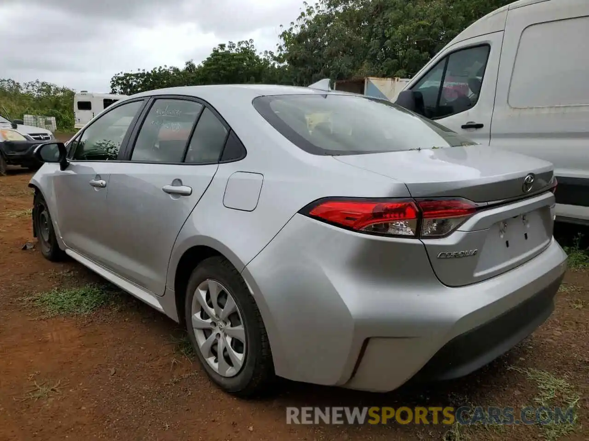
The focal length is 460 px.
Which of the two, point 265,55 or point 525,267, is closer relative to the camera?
point 525,267

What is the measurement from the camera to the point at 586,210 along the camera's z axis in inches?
148

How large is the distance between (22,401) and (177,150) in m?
1.50

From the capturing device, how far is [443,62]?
4.73 metres

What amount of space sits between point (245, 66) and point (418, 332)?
33.0 metres

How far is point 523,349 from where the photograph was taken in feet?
8.75

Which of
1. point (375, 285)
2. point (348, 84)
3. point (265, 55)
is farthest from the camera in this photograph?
point (265, 55)

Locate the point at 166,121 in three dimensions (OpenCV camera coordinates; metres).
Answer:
(-0.78, -0.60, 2.79)

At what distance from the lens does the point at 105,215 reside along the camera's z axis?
302 centimetres

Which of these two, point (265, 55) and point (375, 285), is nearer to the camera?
point (375, 285)

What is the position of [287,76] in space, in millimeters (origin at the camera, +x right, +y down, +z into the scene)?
(-378, -8157, 25984)

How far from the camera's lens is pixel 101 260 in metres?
3.19

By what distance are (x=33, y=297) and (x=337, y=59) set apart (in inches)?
790

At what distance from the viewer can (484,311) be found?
1.76m

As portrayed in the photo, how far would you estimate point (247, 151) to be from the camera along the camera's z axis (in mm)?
2156

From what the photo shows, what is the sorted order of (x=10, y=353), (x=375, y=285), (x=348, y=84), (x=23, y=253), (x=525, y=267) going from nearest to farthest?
1. (x=375, y=285)
2. (x=525, y=267)
3. (x=10, y=353)
4. (x=23, y=253)
5. (x=348, y=84)

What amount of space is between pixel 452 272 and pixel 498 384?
1.00 m

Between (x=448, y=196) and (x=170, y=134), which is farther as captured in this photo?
(x=170, y=134)

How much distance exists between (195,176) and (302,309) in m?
0.95

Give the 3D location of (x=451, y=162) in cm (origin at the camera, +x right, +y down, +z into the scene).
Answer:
(67, -25, 195)

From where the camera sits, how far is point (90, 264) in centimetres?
336

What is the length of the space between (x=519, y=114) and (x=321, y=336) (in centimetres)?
328

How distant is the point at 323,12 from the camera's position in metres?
24.0
